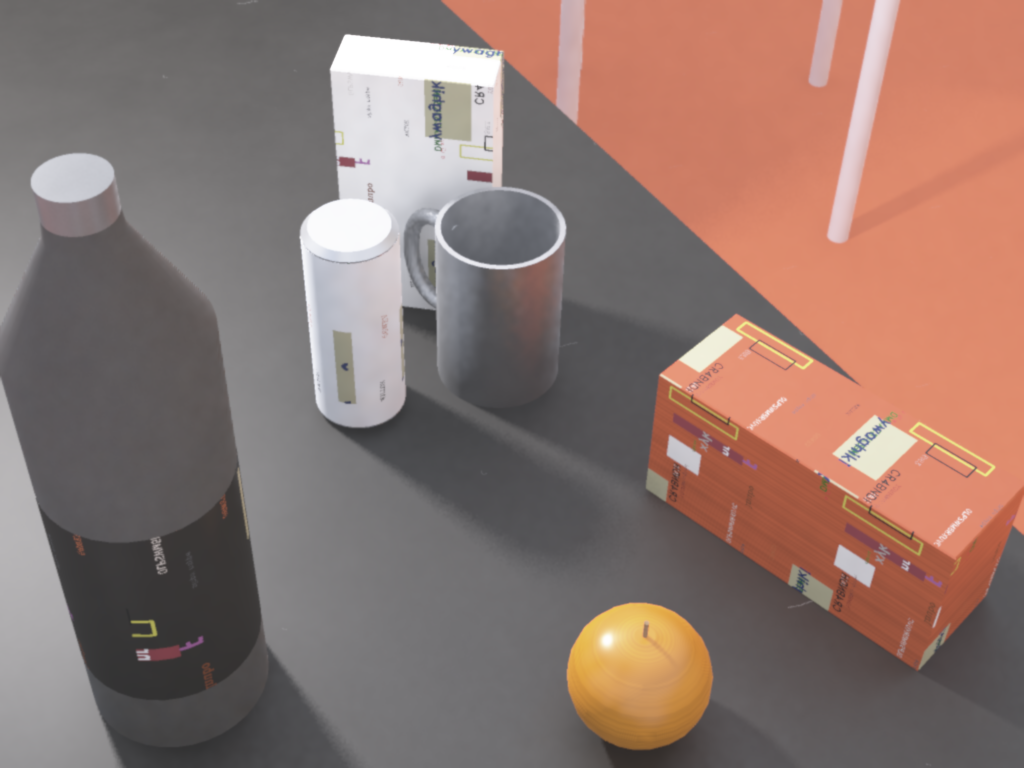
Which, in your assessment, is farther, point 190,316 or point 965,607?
point 965,607

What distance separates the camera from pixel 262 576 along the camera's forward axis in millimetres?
836

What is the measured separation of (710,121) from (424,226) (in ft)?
4.785

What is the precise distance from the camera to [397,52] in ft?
2.918

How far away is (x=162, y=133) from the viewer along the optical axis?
3.683 feet

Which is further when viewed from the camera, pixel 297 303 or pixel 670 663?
pixel 297 303

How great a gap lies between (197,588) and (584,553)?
242 mm

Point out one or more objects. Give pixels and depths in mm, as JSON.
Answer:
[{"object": "bottle", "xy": [134, 465], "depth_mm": 621}, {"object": "can", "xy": [355, 311], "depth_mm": 847}]

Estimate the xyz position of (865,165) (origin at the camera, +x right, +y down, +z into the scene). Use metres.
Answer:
(0.512, -0.316, 2.258)

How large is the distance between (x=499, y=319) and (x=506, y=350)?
0.97 inches

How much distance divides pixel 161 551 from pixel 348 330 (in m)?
0.228

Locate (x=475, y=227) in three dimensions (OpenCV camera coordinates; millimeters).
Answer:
(-22, -92, 920)

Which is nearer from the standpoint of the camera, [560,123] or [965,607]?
[965,607]

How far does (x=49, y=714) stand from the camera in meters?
0.772

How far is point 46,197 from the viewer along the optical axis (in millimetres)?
565

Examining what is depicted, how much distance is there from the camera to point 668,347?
38.24 inches

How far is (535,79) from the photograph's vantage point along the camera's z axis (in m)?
2.400

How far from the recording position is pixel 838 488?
77.0cm
